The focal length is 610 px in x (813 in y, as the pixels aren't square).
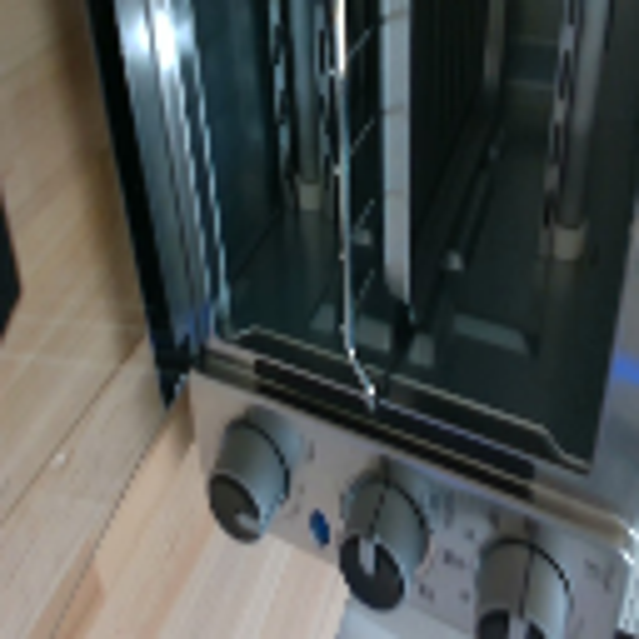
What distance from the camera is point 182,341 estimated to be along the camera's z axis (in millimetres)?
280

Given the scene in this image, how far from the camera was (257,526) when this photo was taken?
0.920ft

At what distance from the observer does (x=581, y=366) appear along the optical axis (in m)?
0.261

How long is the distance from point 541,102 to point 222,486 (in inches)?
10.90

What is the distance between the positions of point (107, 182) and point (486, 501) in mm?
182

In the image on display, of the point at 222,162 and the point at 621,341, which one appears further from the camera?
the point at 222,162

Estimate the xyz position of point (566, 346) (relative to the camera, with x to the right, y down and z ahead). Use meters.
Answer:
(0.106, 0.009, 0.268)

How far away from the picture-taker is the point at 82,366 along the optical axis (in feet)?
0.850

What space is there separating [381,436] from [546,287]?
0.323ft

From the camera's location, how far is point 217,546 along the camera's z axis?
1.302 feet

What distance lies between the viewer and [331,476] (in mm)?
279

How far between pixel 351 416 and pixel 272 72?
0.142 meters

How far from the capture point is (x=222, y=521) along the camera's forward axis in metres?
0.289

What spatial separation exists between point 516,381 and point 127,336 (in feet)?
0.564

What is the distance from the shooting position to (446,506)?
0.255 metres

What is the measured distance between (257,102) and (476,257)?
12.4 cm

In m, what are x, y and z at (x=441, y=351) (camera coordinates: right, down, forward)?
(0.053, 0.011, 0.270)

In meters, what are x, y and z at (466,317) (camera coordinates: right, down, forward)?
(0.067, 0.000, 0.283)

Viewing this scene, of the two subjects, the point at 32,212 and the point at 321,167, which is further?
the point at 321,167

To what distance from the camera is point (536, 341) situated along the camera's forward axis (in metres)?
0.271
